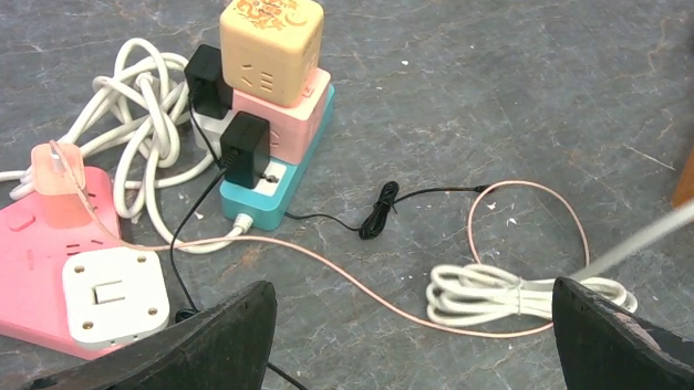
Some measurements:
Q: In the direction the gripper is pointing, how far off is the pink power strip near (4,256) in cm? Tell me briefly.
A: 10.5 centimetres forward.
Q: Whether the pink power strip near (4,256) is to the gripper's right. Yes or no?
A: No
